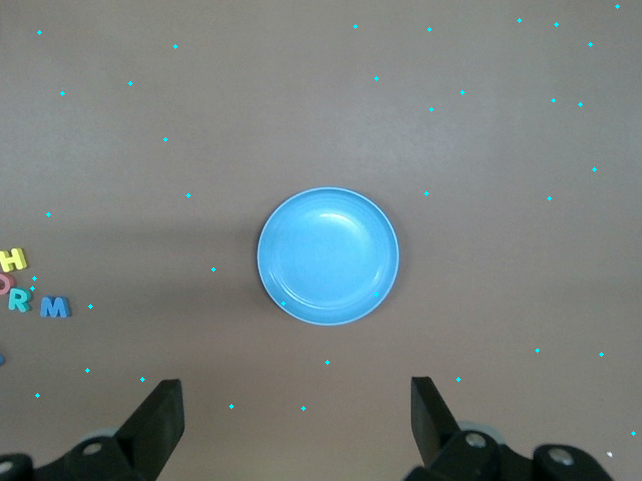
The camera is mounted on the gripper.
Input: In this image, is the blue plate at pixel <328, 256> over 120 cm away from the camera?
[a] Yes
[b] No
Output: [b] No
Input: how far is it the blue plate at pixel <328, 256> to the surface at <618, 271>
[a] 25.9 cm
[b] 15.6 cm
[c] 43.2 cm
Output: [c] 43.2 cm
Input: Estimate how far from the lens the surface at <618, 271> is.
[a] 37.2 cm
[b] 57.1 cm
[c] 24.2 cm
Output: [b] 57.1 cm
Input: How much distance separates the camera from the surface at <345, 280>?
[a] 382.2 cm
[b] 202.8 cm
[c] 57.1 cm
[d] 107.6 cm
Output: [c] 57.1 cm
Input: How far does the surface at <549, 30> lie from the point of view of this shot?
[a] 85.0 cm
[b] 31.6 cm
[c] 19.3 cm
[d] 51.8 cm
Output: [d] 51.8 cm
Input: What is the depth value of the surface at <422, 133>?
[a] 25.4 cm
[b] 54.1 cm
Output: [b] 54.1 cm
